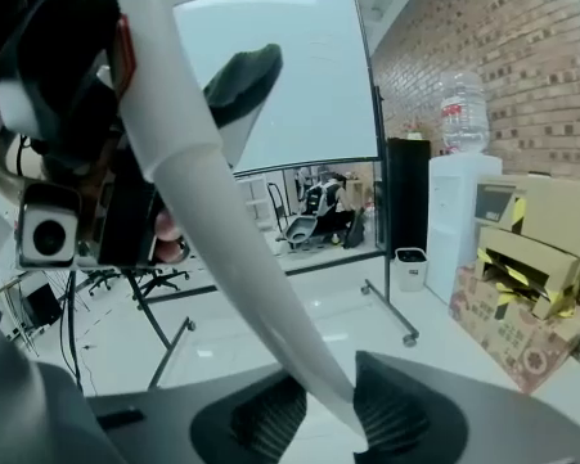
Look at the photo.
(1) What's the straight distance from the surface at x=162, y=352 over to the surface at x=314, y=229?
Solution: 1.84 metres
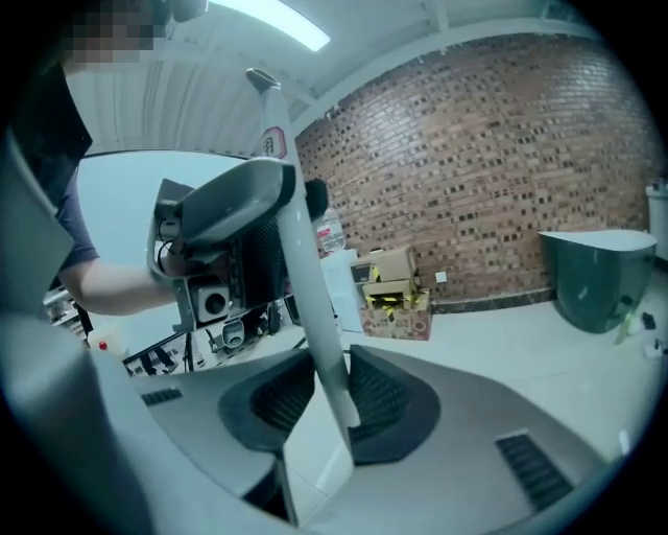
(2) What's the straight distance from the surface at x=380, y=253 over to the surface at x=291, y=324?
Solution: 1.62 metres
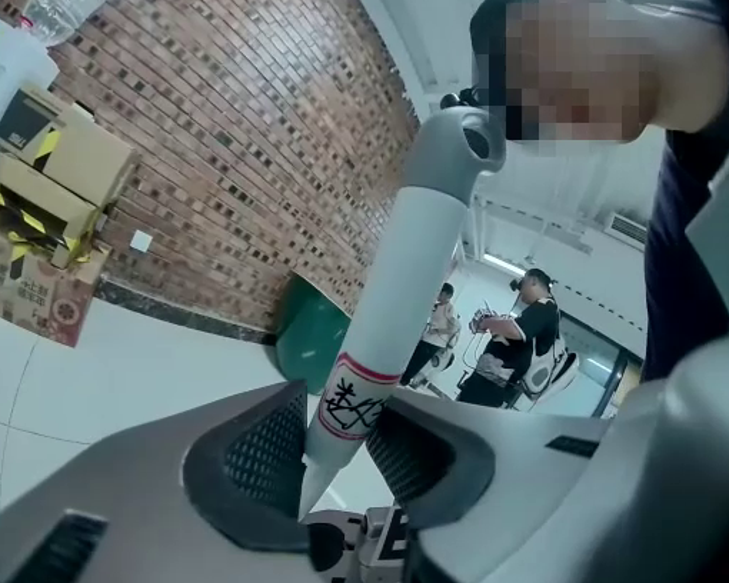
(3) What's the straight distance from the surface at x=480, y=193 over to the surface at x=215, y=330?
Solution: 3.55 metres
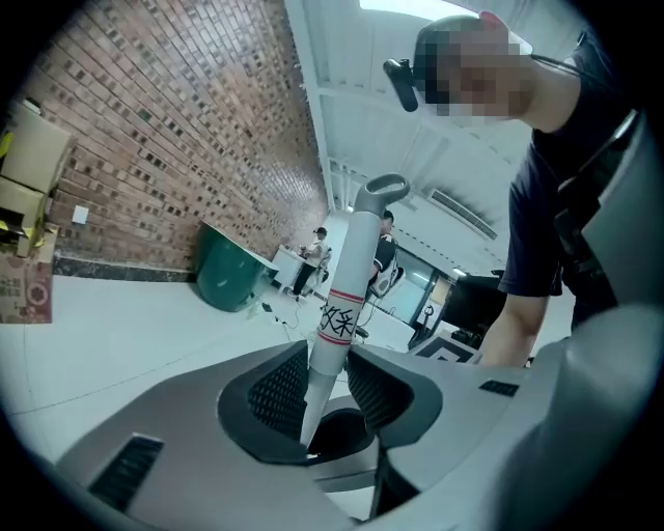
(4) What's the straight distance from the surface at x=340, y=174 over to the green bin located at x=229, y=273?
Solution: 3.11 metres
